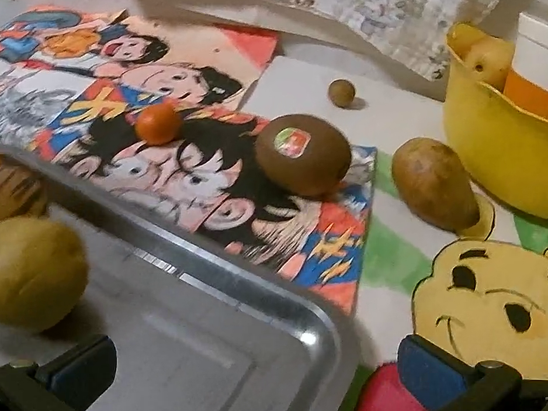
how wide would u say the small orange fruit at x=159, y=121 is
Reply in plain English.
The width across the small orange fruit at x=159, y=121 works out to 3.6 centimetres.
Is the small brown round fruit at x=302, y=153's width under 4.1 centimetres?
No.
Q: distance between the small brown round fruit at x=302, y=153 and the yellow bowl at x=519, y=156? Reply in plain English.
The vector from the small brown round fruit at x=302, y=153 to the yellow bowl at x=519, y=156 has a length of 16.3 centimetres.
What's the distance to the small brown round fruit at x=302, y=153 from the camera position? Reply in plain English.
The small brown round fruit at x=302, y=153 lies at roughly 27.5 centimetres from the camera.
